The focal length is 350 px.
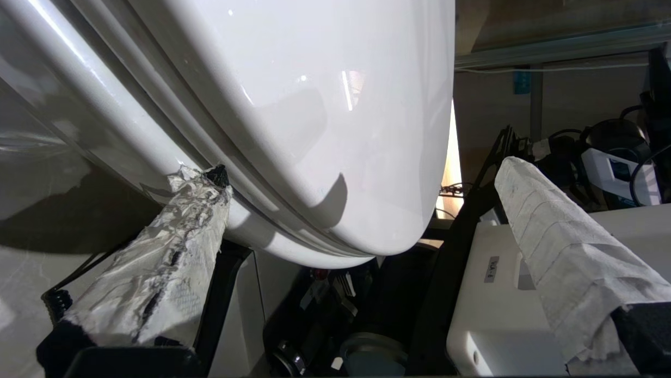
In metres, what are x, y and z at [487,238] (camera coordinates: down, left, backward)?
(0.060, -0.181, -0.424)

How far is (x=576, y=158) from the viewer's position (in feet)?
2.042

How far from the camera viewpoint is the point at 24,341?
0.481 m

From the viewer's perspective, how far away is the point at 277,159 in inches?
5.54

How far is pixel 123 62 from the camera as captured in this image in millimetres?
110

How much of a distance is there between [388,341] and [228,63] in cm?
41.4

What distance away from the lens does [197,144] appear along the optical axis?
0.131 m

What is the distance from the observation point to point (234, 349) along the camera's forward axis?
42.7 centimetres

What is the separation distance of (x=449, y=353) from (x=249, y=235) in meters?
0.263

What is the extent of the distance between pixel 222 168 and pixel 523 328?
30.3 cm

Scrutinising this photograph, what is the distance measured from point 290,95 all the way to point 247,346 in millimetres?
393

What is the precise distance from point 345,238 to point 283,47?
107mm

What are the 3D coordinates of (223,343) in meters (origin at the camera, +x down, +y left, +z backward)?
(0.183, 0.133, -0.413)

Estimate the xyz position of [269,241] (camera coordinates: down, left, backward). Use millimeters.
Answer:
(27, 34, -183)

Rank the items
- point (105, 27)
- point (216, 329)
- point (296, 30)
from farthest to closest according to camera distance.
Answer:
point (216, 329)
point (296, 30)
point (105, 27)

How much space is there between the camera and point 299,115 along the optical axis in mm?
148

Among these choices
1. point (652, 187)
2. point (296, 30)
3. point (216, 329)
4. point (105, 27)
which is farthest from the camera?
point (652, 187)

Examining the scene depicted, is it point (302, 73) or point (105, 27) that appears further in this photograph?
point (302, 73)

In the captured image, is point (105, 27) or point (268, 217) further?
point (268, 217)

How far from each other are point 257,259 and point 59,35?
13.78 inches

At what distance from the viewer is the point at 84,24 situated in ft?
0.340

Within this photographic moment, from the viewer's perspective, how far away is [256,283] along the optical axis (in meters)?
0.429

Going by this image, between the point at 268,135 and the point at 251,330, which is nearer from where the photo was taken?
the point at 268,135
